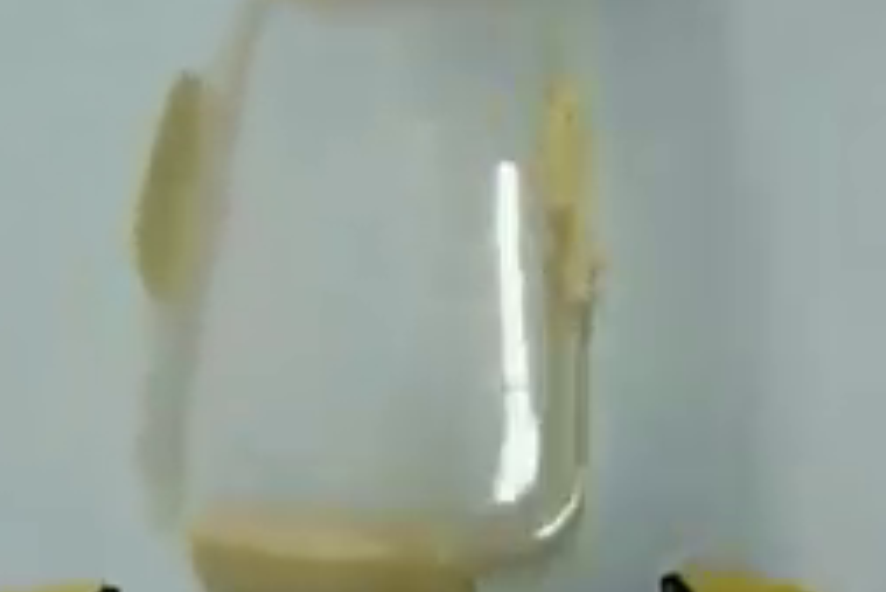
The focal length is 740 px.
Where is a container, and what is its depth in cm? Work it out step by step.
Pixel: (362, 225)
Edge pixels: (145, 280), (593, 280)
Apparent size = 593 - 145 = 448 px
Physical size ≈ 12.3 cm
Depth = focal length * physical size / apparent size = 740 * 12.3 / 448 = 20.3 cm
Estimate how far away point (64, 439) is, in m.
0.188
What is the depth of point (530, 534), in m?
0.159
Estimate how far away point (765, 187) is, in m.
0.185
